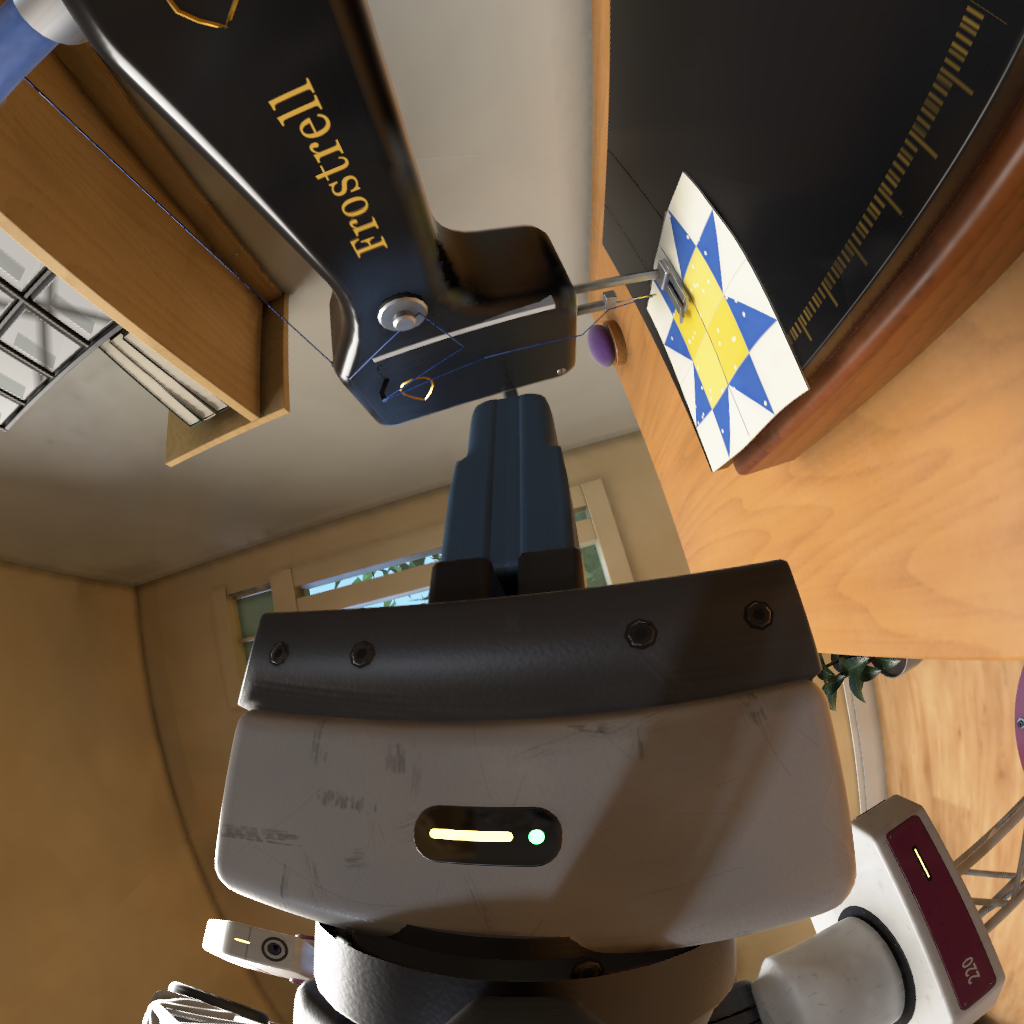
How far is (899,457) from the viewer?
0.180m

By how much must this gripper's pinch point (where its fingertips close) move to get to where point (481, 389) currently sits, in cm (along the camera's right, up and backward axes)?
(-2.1, 5.4, -13.2)

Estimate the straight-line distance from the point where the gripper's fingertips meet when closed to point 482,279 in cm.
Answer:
11.8

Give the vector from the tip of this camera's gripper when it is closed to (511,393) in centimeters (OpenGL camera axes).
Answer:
(-0.3, 5.7, -15.4)

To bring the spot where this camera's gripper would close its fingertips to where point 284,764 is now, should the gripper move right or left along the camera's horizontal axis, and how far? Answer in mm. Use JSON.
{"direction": "left", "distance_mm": 38}

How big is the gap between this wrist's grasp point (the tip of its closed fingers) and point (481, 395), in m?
0.150

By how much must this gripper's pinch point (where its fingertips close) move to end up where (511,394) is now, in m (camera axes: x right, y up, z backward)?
(-0.003, 0.057, -0.154)

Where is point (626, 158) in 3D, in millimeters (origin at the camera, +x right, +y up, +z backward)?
(74, 227, -225)

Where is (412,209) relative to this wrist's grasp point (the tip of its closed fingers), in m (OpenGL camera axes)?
(-0.038, 0.087, -0.002)

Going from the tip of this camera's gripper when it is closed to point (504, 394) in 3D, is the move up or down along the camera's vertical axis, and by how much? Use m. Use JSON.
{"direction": "up", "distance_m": 0.057}

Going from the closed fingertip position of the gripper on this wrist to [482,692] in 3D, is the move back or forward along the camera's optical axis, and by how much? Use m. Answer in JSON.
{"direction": "back", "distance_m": 0.070}

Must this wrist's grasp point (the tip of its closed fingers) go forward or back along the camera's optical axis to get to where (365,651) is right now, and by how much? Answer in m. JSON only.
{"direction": "back", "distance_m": 0.062}

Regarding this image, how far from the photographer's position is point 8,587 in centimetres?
83.9

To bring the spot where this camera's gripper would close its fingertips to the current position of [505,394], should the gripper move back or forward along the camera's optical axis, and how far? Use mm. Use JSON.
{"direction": "forward", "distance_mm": 155}

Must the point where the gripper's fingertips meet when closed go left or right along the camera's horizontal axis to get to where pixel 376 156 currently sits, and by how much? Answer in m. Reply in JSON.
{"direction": "left", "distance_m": 0.045}

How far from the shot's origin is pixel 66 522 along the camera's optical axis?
835 millimetres

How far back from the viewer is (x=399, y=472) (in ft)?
4.096
